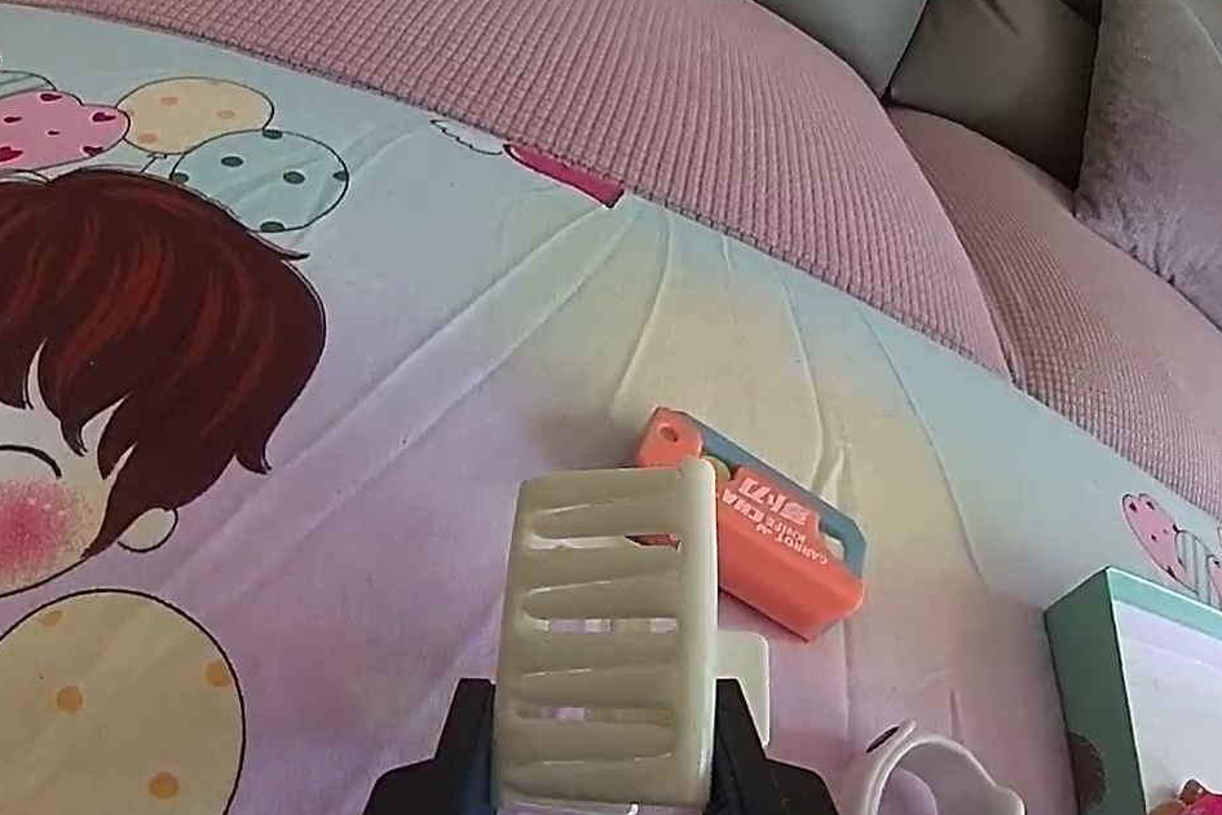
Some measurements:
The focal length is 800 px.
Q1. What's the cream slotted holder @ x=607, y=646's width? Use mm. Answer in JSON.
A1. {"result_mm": 30}

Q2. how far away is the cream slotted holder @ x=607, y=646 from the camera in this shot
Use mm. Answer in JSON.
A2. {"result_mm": 104}

